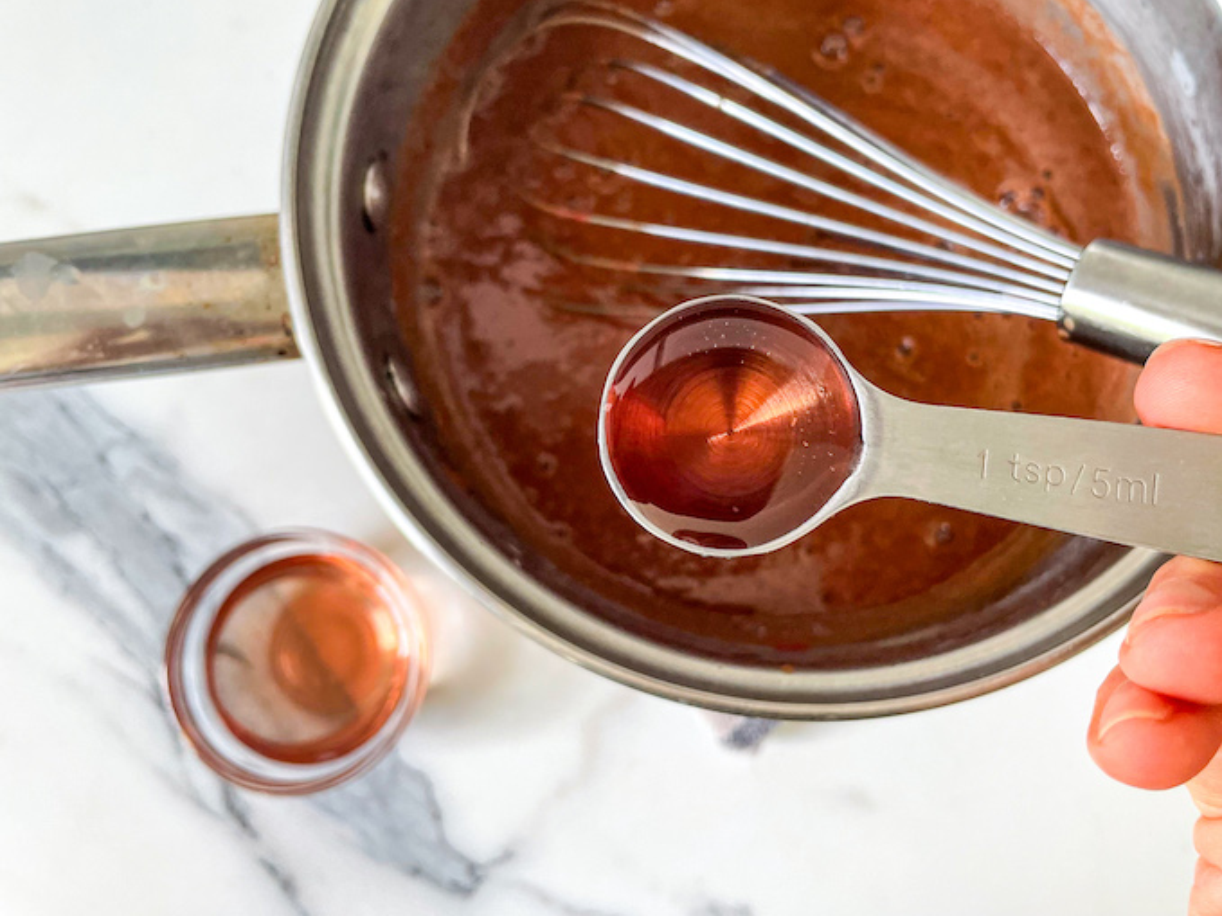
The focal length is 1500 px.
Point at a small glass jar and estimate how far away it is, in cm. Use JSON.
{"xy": [297, 661], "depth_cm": 27.2}
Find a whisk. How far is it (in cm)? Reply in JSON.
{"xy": [909, 227], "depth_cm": 24.8}
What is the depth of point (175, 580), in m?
0.260
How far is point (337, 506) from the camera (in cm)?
25.8
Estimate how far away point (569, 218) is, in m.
0.244
